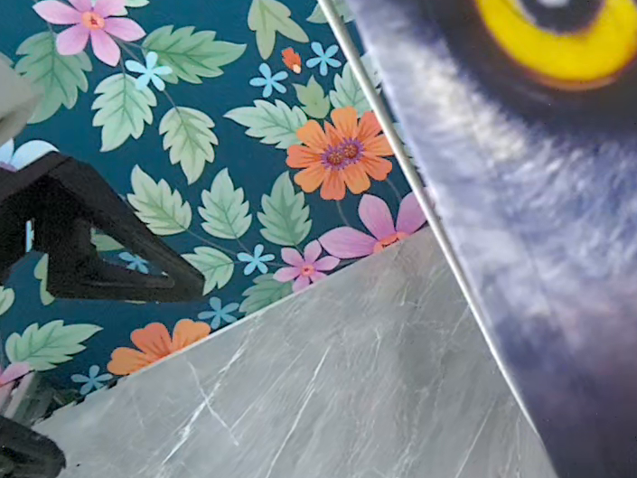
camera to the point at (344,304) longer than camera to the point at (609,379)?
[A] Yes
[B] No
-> A
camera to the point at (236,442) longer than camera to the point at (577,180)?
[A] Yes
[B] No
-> A
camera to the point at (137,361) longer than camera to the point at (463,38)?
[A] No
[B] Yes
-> B
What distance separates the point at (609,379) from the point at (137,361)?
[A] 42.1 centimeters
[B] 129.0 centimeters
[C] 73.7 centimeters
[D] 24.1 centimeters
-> C
